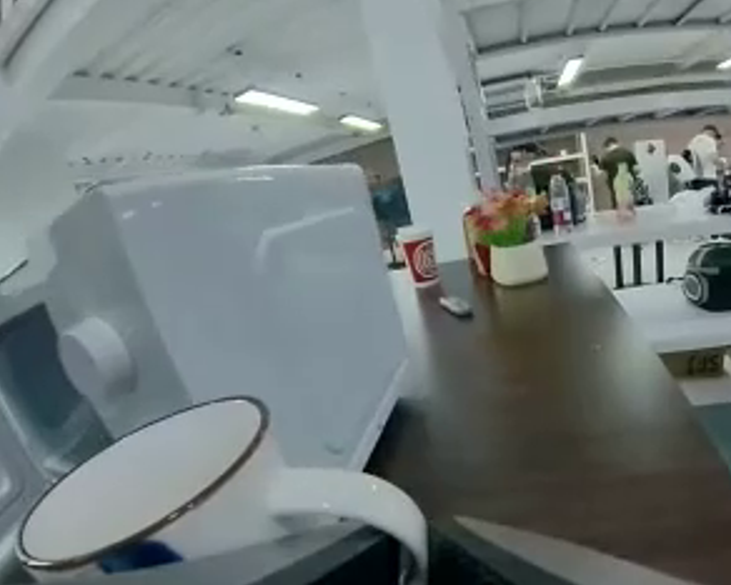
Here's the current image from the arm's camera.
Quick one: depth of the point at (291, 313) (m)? 0.243 m, roughly.
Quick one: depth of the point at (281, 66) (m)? 3.405 m, roughly.
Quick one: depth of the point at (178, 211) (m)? 0.173 m, roughly.
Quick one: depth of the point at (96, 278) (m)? 0.166 m, roughly.
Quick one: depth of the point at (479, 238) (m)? 0.778 m, roughly.
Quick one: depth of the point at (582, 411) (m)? 0.292 m, roughly.
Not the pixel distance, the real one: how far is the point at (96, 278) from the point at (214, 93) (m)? Around 4.118 m, point to point.
